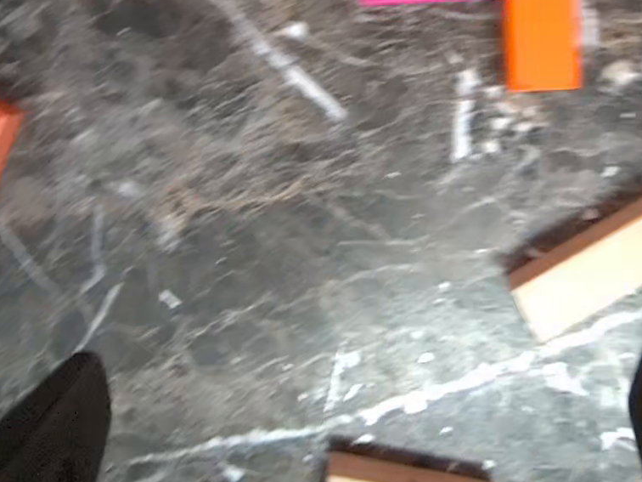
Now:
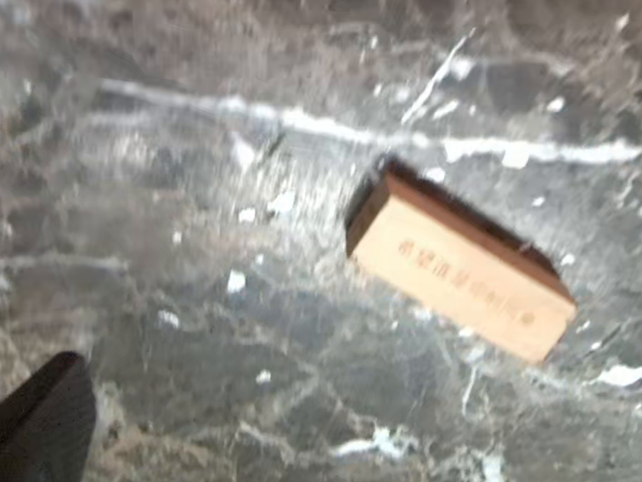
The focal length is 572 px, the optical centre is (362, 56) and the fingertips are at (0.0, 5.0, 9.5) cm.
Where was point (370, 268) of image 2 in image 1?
out of view
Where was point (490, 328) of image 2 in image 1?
out of view
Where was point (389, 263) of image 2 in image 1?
out of view
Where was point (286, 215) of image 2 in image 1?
out of view
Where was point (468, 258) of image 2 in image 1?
out of view
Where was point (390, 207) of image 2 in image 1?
out of view
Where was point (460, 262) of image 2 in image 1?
out of view
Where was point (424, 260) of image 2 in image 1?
out of view
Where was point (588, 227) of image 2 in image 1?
[492, 434]
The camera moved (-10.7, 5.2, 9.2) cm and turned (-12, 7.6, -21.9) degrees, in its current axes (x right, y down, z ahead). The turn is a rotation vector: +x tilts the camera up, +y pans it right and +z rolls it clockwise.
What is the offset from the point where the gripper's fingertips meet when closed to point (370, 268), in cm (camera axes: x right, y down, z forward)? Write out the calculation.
Match in image 1: out of view, so can't triangulate
Depth by eye ≈ 17.7 cm
Right of the camera ≈ 0.3 cm
Down from the camera ≈ 6.1 cm
From the fingertips = (right, down, depth) - fingertips = (0.3, 6.1, 17.7) - (0.0, 5.0, 9.5) = (0.3, 1.1, 8.2) cm
Between the fingers? no
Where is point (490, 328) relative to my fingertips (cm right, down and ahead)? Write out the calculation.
Match in image 1: out of view, so can't triangulate
Depth by eye ≈ 18.5 cm
Right of the camera ≈ 4.1 cm
Down from the camera ≈ 8.2 cm
From the fingertips = (right, down, depth) - fingertips = (4.1, 8.2, 18.5) - (0.0, 5.0, 9.5) = (4.1, 3.2, 9.0) cm
Between the fingers? no
